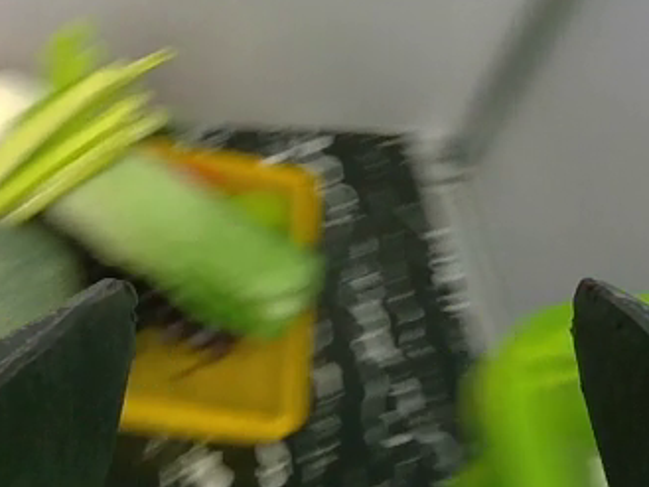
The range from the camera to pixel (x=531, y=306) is 760 mm.
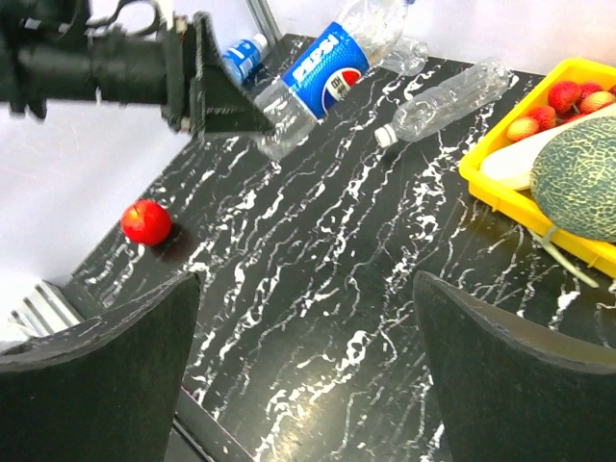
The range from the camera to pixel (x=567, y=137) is 352 mm.
